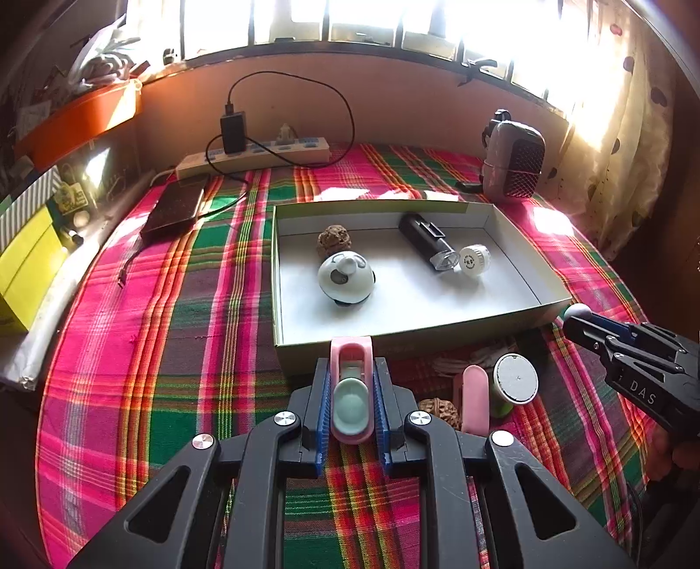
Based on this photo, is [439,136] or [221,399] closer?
[221,399]

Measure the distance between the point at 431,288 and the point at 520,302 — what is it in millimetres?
91

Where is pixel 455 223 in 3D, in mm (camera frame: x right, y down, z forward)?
(117, -82, 275)

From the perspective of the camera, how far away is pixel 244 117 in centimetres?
33.5

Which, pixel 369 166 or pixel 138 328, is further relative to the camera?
pixel 369 166

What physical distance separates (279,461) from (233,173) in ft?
1.36

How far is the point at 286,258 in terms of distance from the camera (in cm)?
22.6

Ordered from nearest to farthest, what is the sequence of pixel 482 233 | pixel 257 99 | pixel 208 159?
pixel 482 233 < pixel 208 159 < pixel 257 99

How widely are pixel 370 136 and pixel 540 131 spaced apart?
0.47m

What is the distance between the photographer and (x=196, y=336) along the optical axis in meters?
0.17

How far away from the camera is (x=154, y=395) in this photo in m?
0.14

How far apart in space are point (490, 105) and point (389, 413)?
65.6 cm

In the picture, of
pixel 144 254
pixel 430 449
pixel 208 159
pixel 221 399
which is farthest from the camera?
pixel 208 159

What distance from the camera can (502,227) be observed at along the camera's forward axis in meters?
0.26

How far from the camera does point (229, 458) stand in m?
0.06

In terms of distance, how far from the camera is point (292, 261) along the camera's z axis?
0.22 meters

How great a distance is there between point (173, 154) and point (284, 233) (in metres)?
0.41

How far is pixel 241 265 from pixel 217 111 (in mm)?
392

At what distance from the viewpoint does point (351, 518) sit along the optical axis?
10.5cm

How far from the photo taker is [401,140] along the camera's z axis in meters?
0.49

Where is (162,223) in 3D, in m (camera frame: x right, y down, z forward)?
(-0.211, -0.083, 0.242)

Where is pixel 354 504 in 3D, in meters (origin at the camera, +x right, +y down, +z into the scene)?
(0.002, 0.109, 0.111)

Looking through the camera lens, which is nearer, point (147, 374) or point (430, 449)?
point (430, 449)
